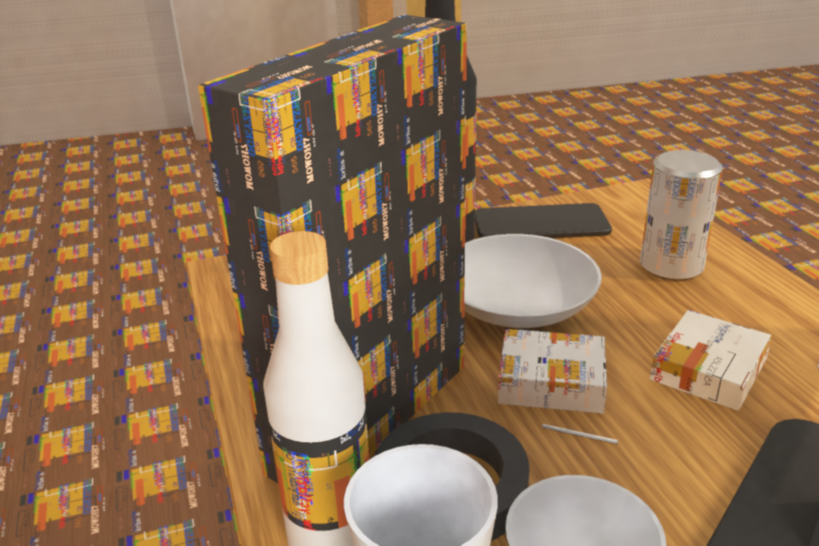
The box at (553, 371) appears at a camera distance of 25.8 inches.
The spot at (427, 452) appears at a camera distance of 18.2 inches.
The bowl at (527, 280) appears at a camera distance of 32.6 inches.
The bottle at (312, 397) appears at a camera distance of 17.8 inches.
The spot at (146, 209) appears at a camera distance of 101.2 inches.
The spot at (735, 519) appears at a camera distance of 21.3 inches.
Comparing the spot at (551, 188) with the spot at (270, 300), the object at greater depth is the spot at (551, 188).
